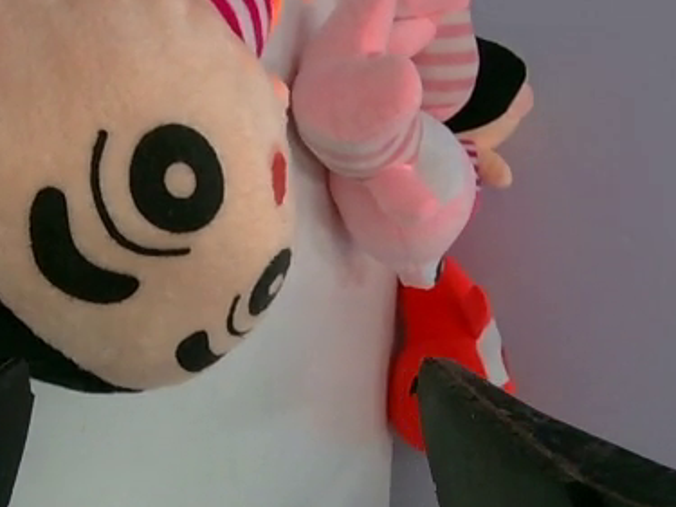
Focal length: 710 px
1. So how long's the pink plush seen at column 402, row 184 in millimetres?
170 mm
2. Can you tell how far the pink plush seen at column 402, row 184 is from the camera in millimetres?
413 mm
